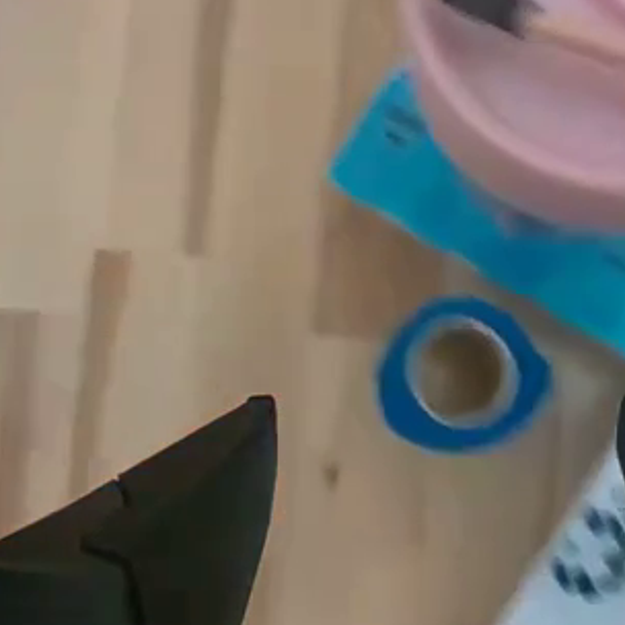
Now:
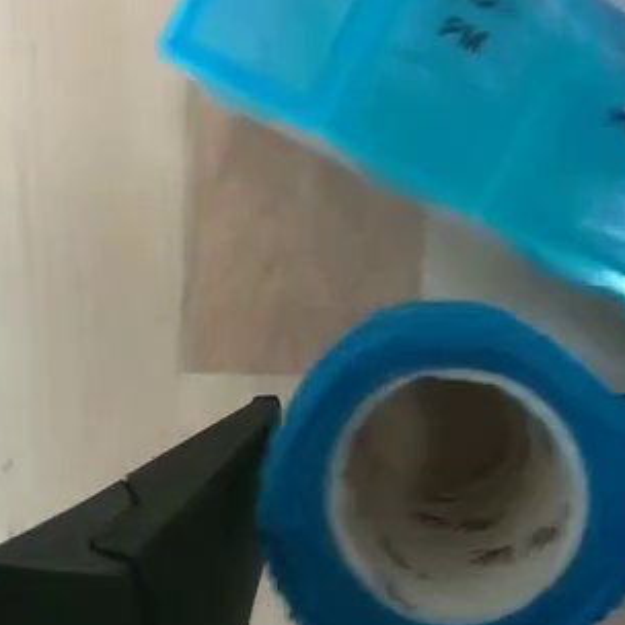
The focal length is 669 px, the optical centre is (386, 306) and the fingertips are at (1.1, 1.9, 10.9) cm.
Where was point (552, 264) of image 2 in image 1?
[501, 282]
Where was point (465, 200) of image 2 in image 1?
[462, 245]
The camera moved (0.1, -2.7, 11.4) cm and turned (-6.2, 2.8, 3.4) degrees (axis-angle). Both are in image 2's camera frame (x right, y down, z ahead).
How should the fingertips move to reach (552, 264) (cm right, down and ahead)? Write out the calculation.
Same point in image 1: (501, 282)
Lens distortion: small
Without the rotation = (501, 282) rotated by (6.2, -2.8, -3.4) degrees = (465, 204)
Shift in x = 465 - 552 = -87 px
Pixels from centre = 465 - 386 = 79 px
Depth = (focal length * move right - pixels from centre * move ahead) / shift = (669 * 0.1 - 79 * 11.4) / (-87) = (66.9 - 900.6) / (-87) = -833.7 / (-87) = 9.6 cm
Right of the camera = (x - centre x) * depth / focal length = (552 - 386) * 9.6 / 669 = 2.4 cm
Down from the camera = (y - centre y) * depth / focal length = (264 - 306) * 9.6 / 669 = -0.6 cm
From the fingertips = (right, down, depth) - fingertips = (2.4, -0.6, 9.6) - (1.1, 1.9, 10.9) = (1.3, -2.5, -1.3) cm
Would the fingertips close on that exact spot? no
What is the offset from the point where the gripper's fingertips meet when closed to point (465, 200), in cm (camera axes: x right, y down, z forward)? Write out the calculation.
Same point in image 1: (462, 245)
Lens distortion: too large to triangulate
Depth by eye: about 9.5 cm
Right of the camera = (x - centre x) * depth / focal length = (465 - 386) * 9.5 / 669 = 1.1 cm
Down from the camera = (y - centre y) * depth / focal length = (200 - 306) * 9.5 / 669 = -1.5 cm
From the fingertips = (right, down, depth) - fingertips = (1.1, -1.5, 9.5) - (1.1, 1.9, 10.9) = (0.0, -3.4, -1.4) cm
Would the fingertips close on that exact spot? no
